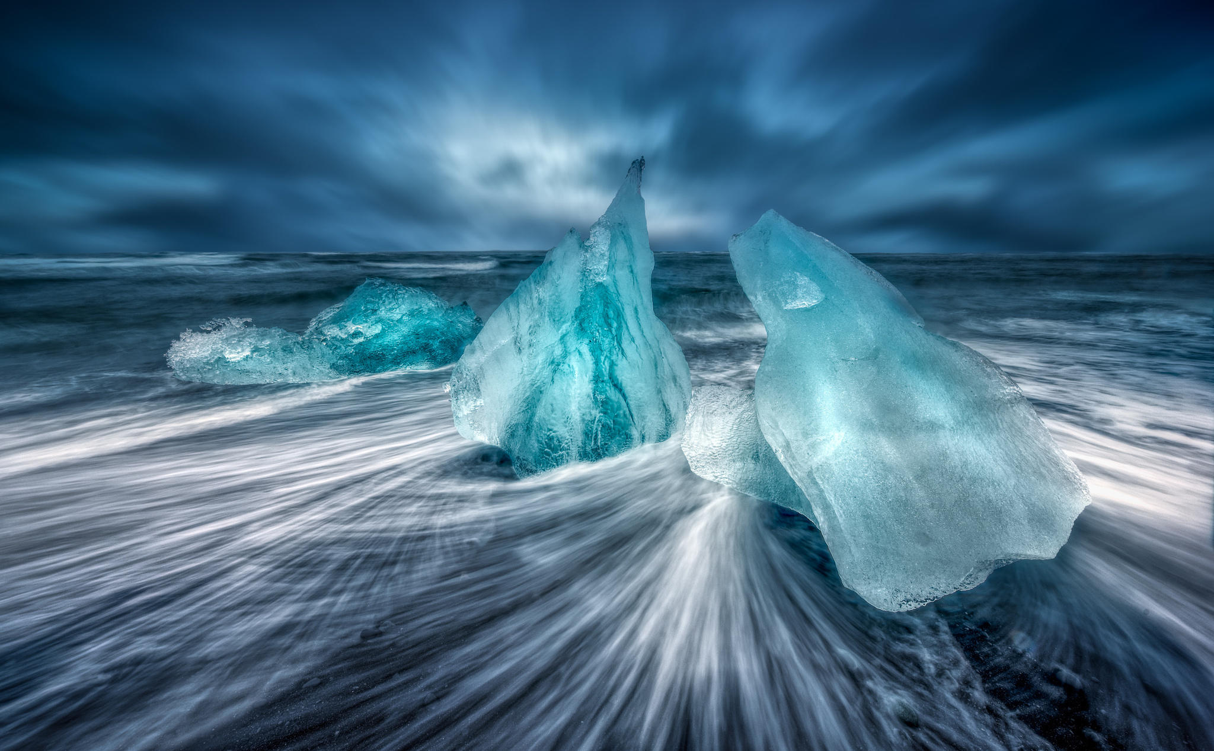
What is the longest dimension of the small ice chunk located at 897,430 (m)? Number only.
=> 0.920
So how far away from us is the small ice chunk located at 897,430 in this picture (m)? Number only.
=> 1.139
